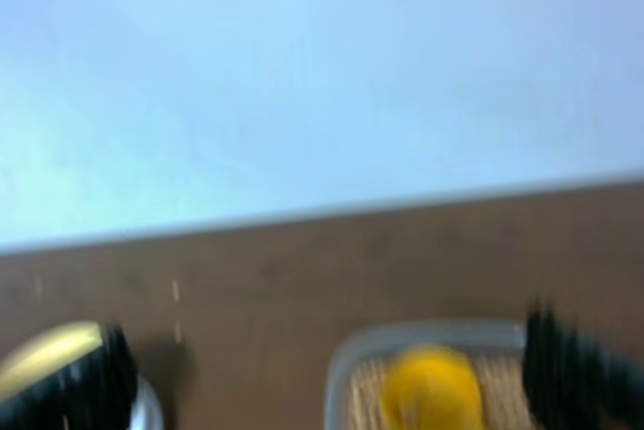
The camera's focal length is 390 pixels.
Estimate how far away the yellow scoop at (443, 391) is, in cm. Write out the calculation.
Actual span ≈ 6.2 cm
Opposite edges: (383, 391), (479, 391)
Span in the image = 479 - 383 = 96 px
Depth = focal length × actual span / span in the image = 390 × 6.2 / 96 = 25.2 cm
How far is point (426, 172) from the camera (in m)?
0.520
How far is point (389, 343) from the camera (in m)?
0.292
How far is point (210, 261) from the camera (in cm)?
52.2
